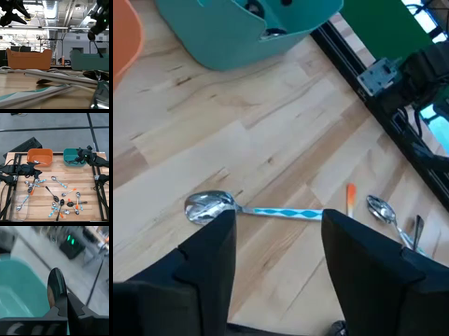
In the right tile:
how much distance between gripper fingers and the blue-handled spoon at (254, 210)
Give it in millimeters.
About 267 millimeters.
